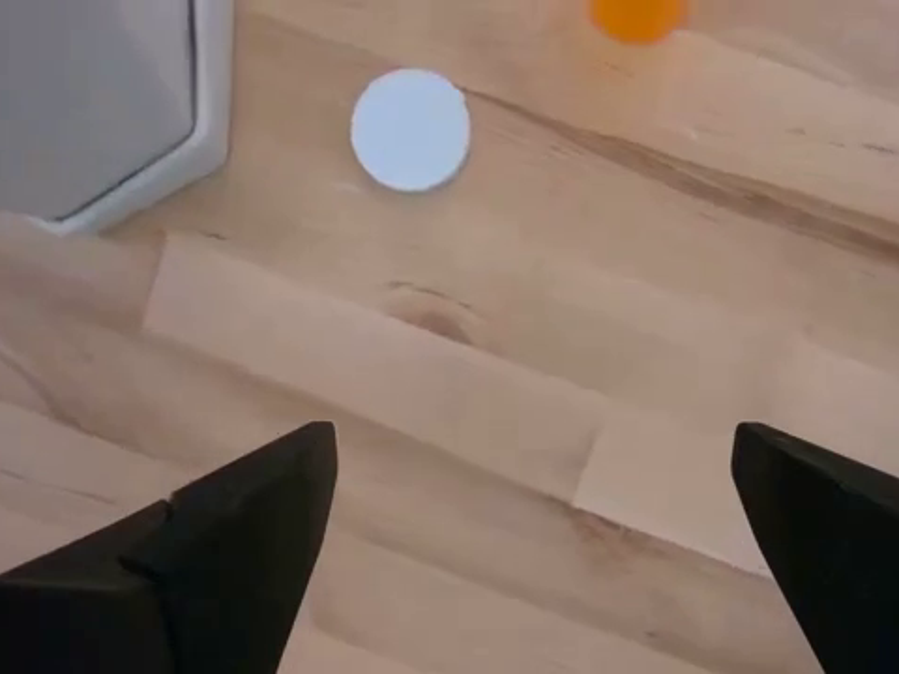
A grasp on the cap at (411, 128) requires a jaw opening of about 4.6 cm.
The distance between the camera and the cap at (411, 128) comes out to 23.1 cm.
